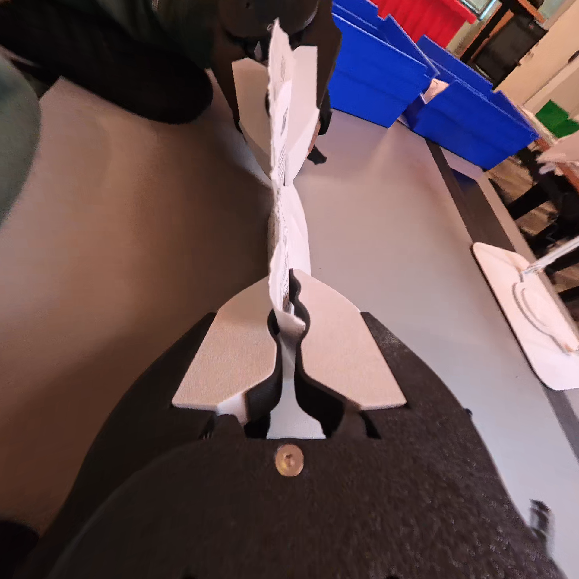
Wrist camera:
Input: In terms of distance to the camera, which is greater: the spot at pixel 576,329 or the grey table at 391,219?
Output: the spot at pixel 576,329
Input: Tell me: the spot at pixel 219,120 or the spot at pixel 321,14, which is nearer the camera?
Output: the spot at pixel 321,14
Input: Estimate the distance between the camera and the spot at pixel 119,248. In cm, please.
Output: 17.4 centimeters
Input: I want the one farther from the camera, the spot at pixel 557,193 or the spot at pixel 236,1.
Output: the spot at pixel 557,193
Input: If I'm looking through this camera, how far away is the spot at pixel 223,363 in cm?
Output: 7.5 centimeters
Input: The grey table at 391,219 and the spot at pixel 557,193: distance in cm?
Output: 170.0 centimeters
